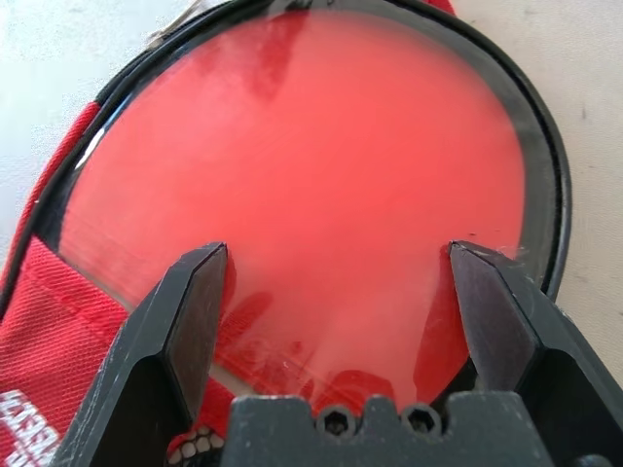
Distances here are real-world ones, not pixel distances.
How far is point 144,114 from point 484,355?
14.3cm

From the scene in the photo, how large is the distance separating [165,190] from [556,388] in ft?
0.418

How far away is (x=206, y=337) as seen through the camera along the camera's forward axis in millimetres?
97

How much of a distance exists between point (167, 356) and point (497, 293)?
0.074 m

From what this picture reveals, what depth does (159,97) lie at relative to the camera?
0.496 ft

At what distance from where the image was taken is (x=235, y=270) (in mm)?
126

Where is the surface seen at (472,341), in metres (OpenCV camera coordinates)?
(0.044, 0.029, 0.102)

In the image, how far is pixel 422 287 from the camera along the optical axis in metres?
0.122

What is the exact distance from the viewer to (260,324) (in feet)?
0.391

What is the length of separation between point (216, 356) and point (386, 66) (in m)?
0.121

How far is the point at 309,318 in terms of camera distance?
12.0 centimetres

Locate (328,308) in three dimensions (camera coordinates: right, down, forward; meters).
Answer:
(0.007, 0.024, 0.121)

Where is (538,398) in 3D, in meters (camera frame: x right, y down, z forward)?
(0.048, 0.034, 0.078)

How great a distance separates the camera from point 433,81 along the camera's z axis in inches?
5.71

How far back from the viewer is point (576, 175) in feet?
0.430

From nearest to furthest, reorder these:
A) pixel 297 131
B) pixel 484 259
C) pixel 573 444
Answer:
pixel 573 444
pixel 484 259
pixel 297 131

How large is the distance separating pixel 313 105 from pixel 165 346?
0.338ft

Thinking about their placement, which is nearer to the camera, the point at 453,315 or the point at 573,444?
the point at 573,444

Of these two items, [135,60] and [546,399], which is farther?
[135,60]

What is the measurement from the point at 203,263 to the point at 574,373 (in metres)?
0.085

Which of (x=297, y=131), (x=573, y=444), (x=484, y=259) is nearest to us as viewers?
(x=573, y=444)

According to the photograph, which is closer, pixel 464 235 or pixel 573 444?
pixel 573 444

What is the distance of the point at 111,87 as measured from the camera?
150mm
